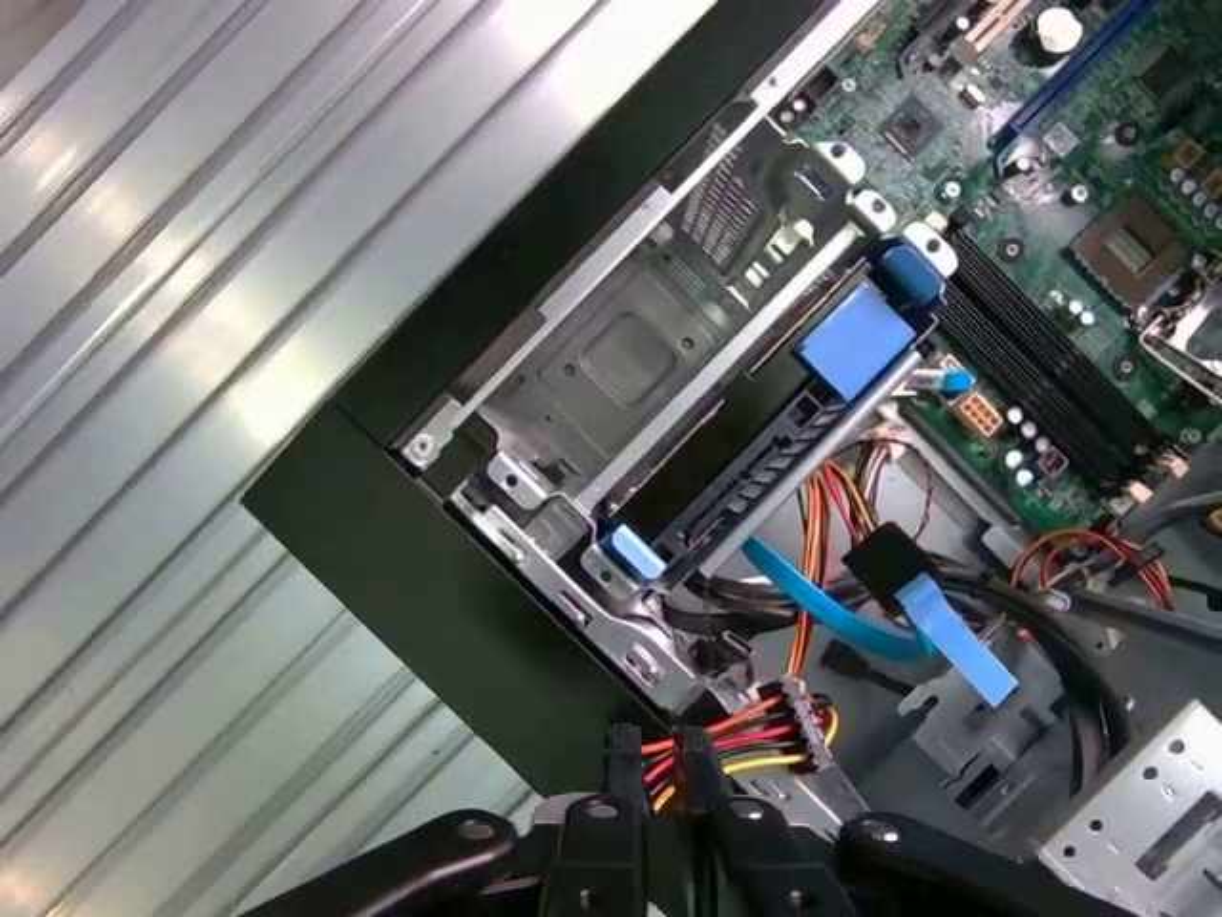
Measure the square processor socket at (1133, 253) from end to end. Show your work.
Actual span ≈ 4.1 cm
Edges: (1098, 218), (1163, 283)
Span in pixels = √((1163 - 1098)² + (283 - 218)²) = 92 px
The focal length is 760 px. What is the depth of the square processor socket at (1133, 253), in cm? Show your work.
Distance from the camera = focal length · actual span / span in pixels = 760 · 4.1 / 92 = 33.9 cm
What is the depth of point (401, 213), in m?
0.360
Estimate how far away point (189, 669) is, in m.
0.366
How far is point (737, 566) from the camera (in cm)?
36.2
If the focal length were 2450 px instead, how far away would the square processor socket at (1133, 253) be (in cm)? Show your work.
Distance from the camera = focal length · actual span / span in pixels = 2450 · 4.1 / 92 = 109.2 cm
